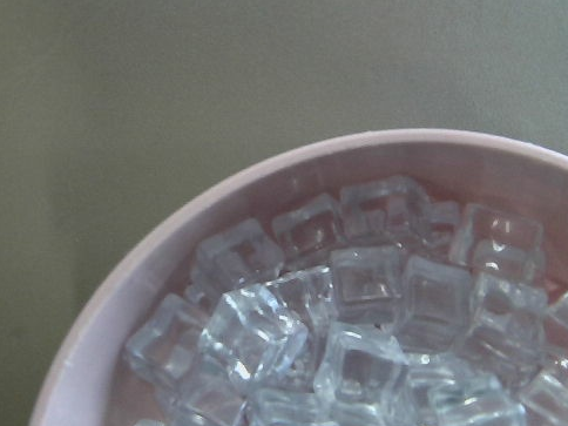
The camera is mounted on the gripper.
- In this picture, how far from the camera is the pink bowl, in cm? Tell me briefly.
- It's 16.0 cm away.
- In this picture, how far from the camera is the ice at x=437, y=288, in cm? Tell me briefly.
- It's 17.7 cm away.
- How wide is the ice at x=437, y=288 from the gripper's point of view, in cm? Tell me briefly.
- Somewhere near 2.1 cm.
